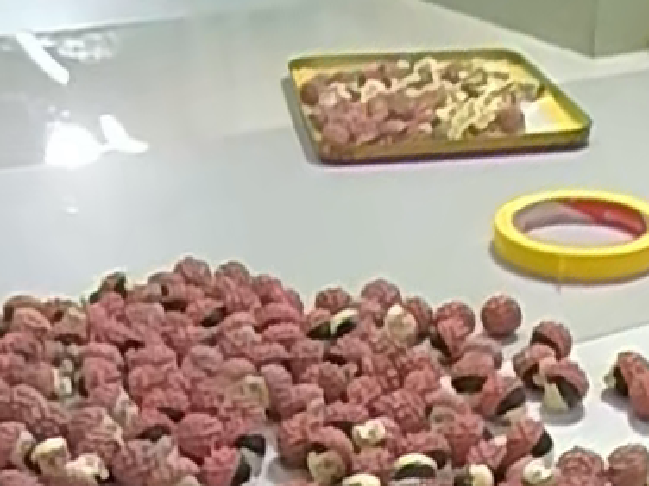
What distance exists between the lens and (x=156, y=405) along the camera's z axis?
0.504m

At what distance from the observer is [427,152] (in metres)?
0.823

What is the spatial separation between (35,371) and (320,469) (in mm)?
151

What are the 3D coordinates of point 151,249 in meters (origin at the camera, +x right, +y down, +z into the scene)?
(-0.120, 0.005, 0.859)

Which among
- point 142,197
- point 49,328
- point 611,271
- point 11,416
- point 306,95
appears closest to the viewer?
point 11,416

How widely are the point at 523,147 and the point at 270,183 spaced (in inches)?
7.03

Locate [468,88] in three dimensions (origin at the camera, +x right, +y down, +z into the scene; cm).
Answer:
(11.0, -11.7, 91.8)

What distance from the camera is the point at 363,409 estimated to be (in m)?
0.490

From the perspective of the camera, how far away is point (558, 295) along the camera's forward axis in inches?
24.40

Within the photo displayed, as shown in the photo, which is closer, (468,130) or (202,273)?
(202,273)

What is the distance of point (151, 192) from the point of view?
0.812 metres

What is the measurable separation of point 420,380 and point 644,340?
0.419 ft

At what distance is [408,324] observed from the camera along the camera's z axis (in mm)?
566

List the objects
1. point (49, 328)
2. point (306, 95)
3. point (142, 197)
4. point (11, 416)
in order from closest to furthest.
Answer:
point (11, 416)
point (49, 328)
point (142, 197)
point (306, 95)

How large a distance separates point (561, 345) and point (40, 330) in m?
0.241

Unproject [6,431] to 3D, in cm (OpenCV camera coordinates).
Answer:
(-12.8, 7.6, 49.8)

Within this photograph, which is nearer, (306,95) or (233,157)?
(233,157)

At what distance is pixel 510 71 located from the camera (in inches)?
37.41

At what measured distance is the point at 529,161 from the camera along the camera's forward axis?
32.80 inches

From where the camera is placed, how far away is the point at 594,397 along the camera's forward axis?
51.4 cm

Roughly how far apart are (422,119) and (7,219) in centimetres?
29.4
